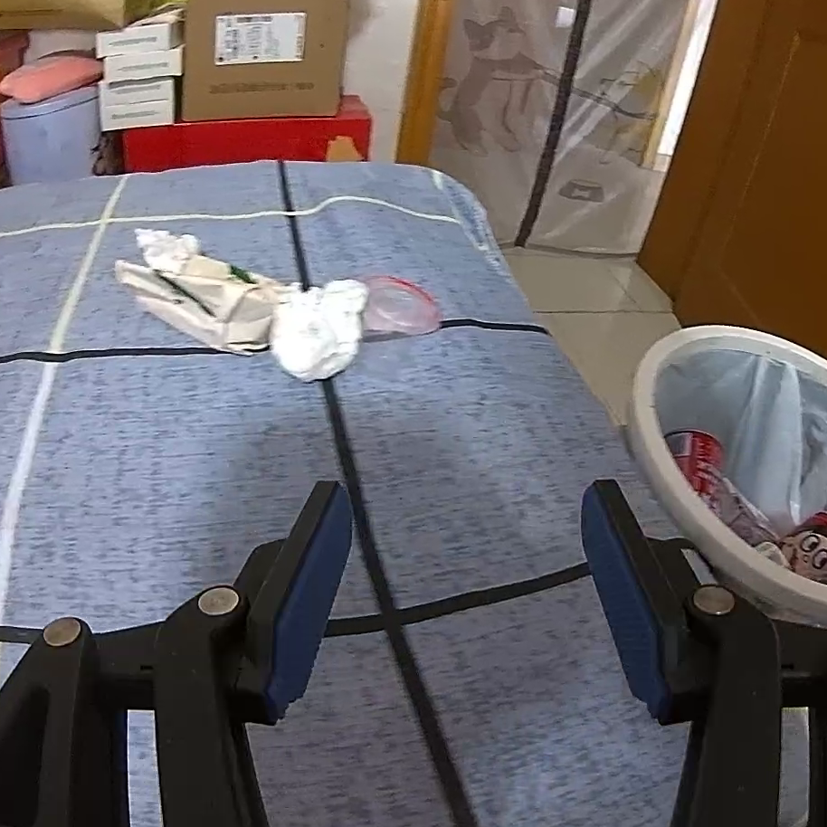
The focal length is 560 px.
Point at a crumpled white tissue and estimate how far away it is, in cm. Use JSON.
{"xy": [319, 330], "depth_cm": 25.9}
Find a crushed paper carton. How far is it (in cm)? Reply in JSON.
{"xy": [197, 298], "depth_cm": 25.7}
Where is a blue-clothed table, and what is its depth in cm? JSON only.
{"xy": [23, 438], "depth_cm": 19.9}
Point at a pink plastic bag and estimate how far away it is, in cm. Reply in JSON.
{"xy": [398, 303], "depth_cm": 32.1}
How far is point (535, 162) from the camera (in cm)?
141.4
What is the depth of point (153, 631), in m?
0.07
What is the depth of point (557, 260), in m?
1.59
